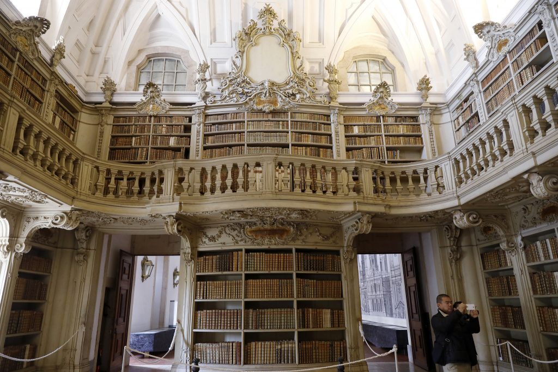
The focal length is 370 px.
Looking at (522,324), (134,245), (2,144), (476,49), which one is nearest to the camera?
(2,144)

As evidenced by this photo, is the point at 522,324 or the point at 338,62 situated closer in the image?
the point at 522,324

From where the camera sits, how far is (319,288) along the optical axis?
5.99m

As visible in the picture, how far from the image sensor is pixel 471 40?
677 centimetres

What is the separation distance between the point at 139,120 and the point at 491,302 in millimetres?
6975

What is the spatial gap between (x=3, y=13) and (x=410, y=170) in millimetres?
6390

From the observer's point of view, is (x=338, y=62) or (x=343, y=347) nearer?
(x=343, y=347)

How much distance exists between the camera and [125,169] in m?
5.70

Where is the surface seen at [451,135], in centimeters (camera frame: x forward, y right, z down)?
(705, 324, -95)

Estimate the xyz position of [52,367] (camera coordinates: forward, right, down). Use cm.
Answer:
(581, -352, 281)

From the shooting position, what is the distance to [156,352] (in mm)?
9383

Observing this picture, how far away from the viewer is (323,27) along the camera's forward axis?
26.5 feet

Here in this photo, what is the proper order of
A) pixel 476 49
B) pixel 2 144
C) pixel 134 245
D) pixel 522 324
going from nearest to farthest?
1. pixel 2 144
2. pixel 522 324
3. pixel 476 49
4. pixel 134 245

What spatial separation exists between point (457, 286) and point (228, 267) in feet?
12.6

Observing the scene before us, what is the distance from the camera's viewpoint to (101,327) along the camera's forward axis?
6.98 metres

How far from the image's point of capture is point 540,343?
16.4 feet

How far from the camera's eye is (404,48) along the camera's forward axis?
8.09 meters

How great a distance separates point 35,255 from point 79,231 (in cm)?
87

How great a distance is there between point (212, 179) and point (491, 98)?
452cm

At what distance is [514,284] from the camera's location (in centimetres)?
556

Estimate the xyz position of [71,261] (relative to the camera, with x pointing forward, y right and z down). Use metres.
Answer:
(6.32, -3.50, 1.27)

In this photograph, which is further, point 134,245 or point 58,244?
point 134,245

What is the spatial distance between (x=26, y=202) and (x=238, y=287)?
3.21 metres
